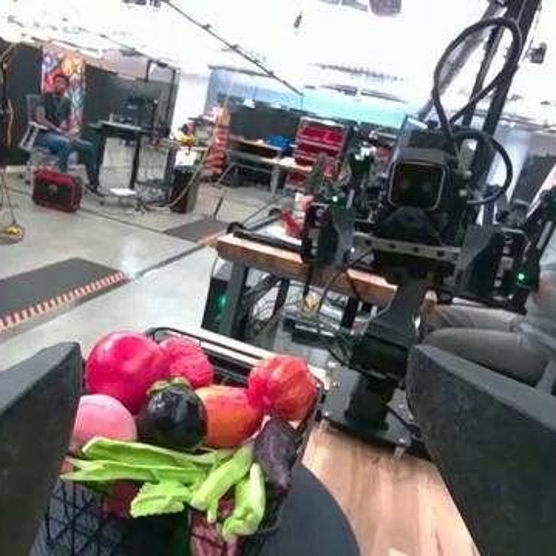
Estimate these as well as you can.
Input: How wide does the dark eggplant at (170, 419) measure?
Options: 1.1 in | 0.5 in | 2.3 in
Output: 2.3 in
Input: Between the dark eggplant at (170, 419) and the basket at (88, 532), what's the distance?
Options: 8.5 in | 5.9 in | 4.0 in
Output: 5.9 in
Input: What's the camera depth reading for the dark eggplant at (170, 419)?
Options: 9.5 in | 16.7 in
Output: 16.7 in
